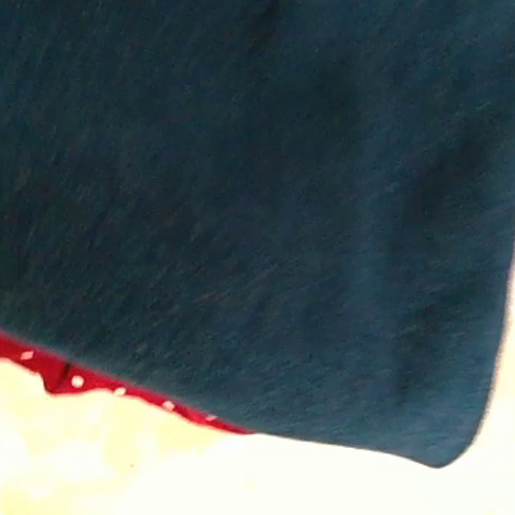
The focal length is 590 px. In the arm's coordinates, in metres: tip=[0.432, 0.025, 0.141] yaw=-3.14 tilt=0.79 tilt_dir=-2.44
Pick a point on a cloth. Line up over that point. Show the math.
Cloth: at (315, 29)
Where the gripper would land: (7, 346)
Offset right in the image ≈ 0.044 m
Offset up in the image ≈ 0.087 m
Image right, in the arm's axes = (cos(yaw), sin(yaw)) = (cos(-3.14), sin(-3.14)) = (-1.000, -0.002)
Image up, in the arm's axes = (-sin(yaw), cos(yaw)) = (0.002, -1.000)
Move = offset right × image right + offset up × image up = 0.044 × (-1.000, -0.002) + 0.087 × (0.002, -1.000) = (-0.044, -0.087) m
Goal = tip + move = (0.432, 0.025) + (-0.044, -0.087) = (0.388, -0.062) m
Distance to move = √((-0.044)² + (-0.087)²) = 0.097 m
Lined up before moving (within 0.02 m)? 0.097 ≥ 0.02, so no
